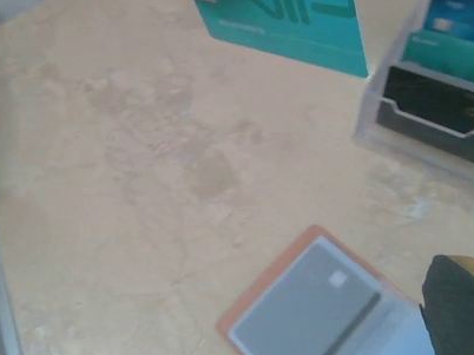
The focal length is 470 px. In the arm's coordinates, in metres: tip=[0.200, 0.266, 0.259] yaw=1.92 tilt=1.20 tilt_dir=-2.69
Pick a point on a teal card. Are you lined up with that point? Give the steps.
Teal card: at (298, 14)
Where the gripper would land if lowered straight down: below the image
Gap right in the image: about 0.033 m
Gap up in the image: about 0.102 m
Image right, in the arm's axes = (cos(yaw), sin(yaw)) = (cos(1.92), sin(1.92)) = (-0.342, 0.940)
Image up, in the arm's axes = (-sin(yaw), cos(yaw)) = (-0.940, -0.342)
Move = gap right * image right + gap up * image up = 0.033 * (-0.342, 0.940) + 0.102 * (-0.940, -0.342) = (-0.107, -0.004) m
New position = tip + move = (0.200, 0.266) + (-0.107, -0.004) = (0.093, 0.262) m
Length of the move = sqrt((-0.107)^2 + (-0.004)^2) = 0.107 m
Lined up (within 0.02 m)? 0.107 >= 0.02, so no
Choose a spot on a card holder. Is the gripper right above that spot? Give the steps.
Card holder: at (451, 123)
Where the gripper would land if lowered straight down: below the image
Gap right in the image: about 0.136 m
Gap up in the image: about 0.178 m
Image right, in the arm's axes = (cos(yaw), sin(yaw)) = (cos(1.92), sin(1.92)) = (-0.342, 0.940)
Image up, in the arm's axes = (-sin(yaw), cos(yaw)) = (-0.940, -0.342)
Move = gap right * image right + gap up * image up = 0.136 * (-0.342, 0.940) + 0.178 * (-0.940, -0.342) = (-0.214, 0.067) m
New position = tip + move = (0.200, 0.266) + (-0.214, 0.067) = (-0.014, 0.333) m
Length of the move = sqrt((-0.214)^2 + 0.067^2) = 0.224 m
Lined up (within 0.02 m)? 0.224 >= 0.02, so no
